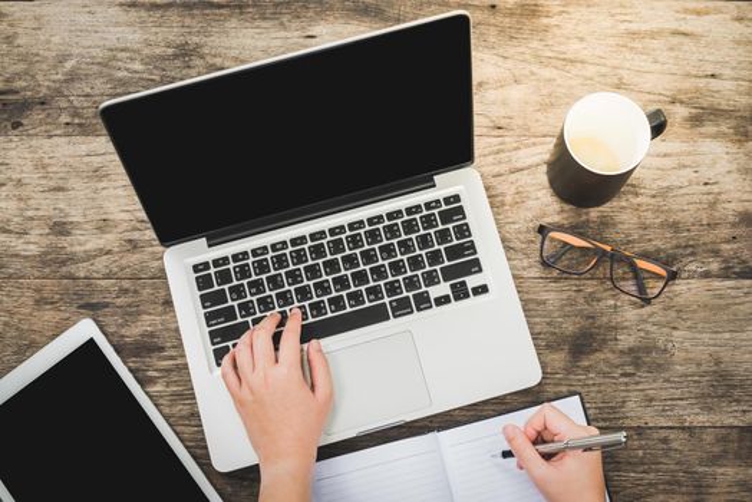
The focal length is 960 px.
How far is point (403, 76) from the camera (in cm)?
85.1
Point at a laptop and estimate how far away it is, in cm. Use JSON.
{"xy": [333, 223], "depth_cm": 94.1}
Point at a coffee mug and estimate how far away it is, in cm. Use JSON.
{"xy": [600, 148], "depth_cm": 96.3}
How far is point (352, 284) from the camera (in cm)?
93.0
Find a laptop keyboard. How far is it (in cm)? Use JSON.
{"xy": [345, 274], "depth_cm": 93.1}
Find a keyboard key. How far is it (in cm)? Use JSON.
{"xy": [345, 321], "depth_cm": 92.9}
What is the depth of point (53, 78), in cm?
98.8
